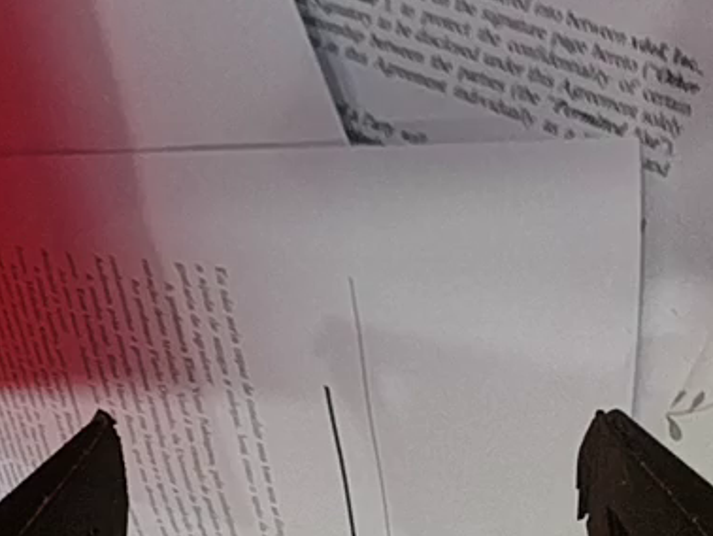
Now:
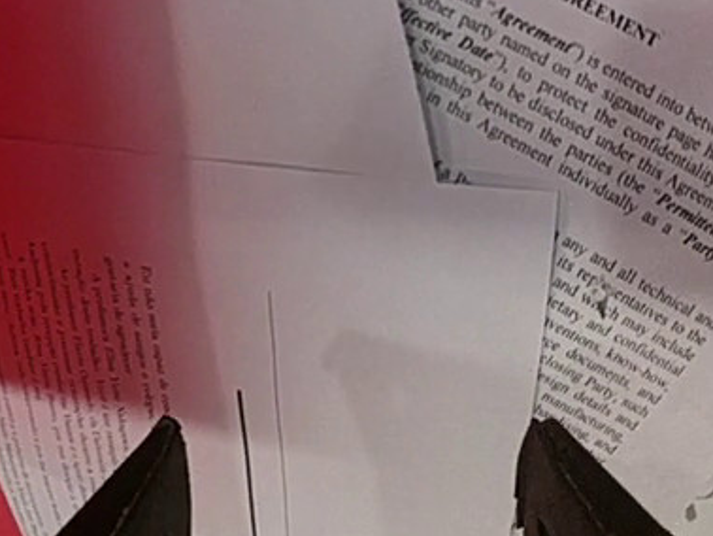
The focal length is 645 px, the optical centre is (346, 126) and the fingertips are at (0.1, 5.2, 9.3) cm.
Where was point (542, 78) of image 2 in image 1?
[424, 10]
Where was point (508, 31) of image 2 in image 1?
out of view
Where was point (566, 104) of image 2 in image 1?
[450, 30]
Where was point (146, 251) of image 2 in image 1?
[117, 246]
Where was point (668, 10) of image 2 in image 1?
out of view
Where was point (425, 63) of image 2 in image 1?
[319, 17]
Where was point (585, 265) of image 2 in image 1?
[497, 187]
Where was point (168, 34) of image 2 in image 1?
[101, 37]
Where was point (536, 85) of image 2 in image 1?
[420, 18]
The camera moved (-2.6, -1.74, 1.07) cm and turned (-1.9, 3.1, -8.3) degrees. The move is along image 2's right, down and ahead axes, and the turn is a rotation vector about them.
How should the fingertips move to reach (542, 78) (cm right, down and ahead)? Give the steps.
In image 1: (424, 10)
Lens distortion: small
Without the rotation = (424, 10) rotated by (1.9, -3.1, 8.3) degrees = (407, -1)
Disparity in x = 407 - 542 = -135 px
Pixels from centre = 407 - 346 = 61 px
Depth = (focal length * move right - pixels from centre * move ahead) / disparity = (645 * (-2.6) - 61 * 1.07) / (-135) = (-1677 - 65.27) / (-135) = -1742.27 / (-135) = 12.9 cm
Right of the camera ≈ 4.1 cm
Down from the camera ≈ -1.0 cm
Offset = (right, down, depth) - fingertips = (4.1, -1.0, 12.9) - (0.1, 5.2, 9.3) = (4.0, -6.2, 3.6) cm
If I closed now, would that point be between the fingertips? no
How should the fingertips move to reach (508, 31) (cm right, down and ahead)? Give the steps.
In image 1: out of view, so can't triangulate
Depth ≈ 12.3 cm
Right of the camera = (x - centre x) * depth / focal length = (508 - 346) * 12.3 / 645 = 3.1 cm
Down from the camera = (y - centre y) * depth / focal length = (31 - 126) * 12.3 / 645 = -1.8 cm
Offset = (right, down, depth) - fingertips = (3.1, -1.8, 12.3) - (0.1, 5.2, 9.3) = (3.0, -7.0, 3.0) cm
If I closed now, would that point be between the fingertips? no
